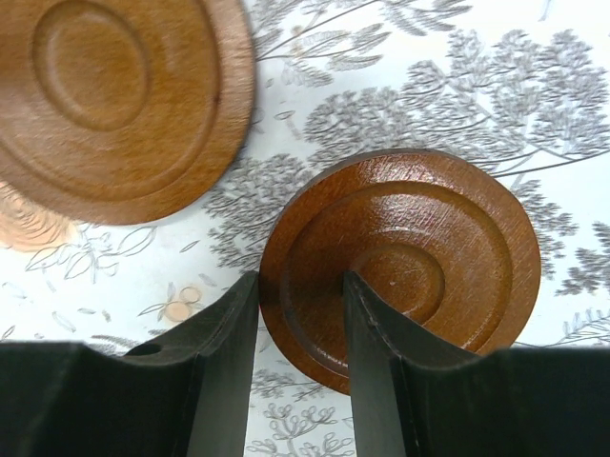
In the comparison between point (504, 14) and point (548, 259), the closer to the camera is point (504, 14).
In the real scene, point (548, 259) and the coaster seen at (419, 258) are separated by 0.055 m, point to point.
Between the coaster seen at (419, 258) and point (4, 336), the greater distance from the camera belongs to point (4, 336).
